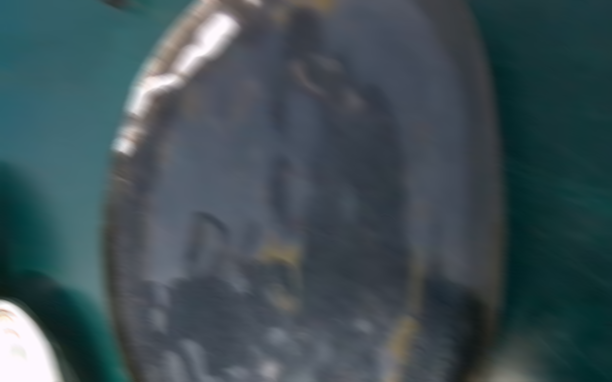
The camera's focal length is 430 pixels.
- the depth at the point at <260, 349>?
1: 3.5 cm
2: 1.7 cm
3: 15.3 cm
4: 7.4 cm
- 3
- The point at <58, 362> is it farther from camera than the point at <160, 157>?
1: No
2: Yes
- 2
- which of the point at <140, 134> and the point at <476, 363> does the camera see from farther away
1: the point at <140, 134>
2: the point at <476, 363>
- 1
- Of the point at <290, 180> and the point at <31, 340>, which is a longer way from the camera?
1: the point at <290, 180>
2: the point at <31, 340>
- 2
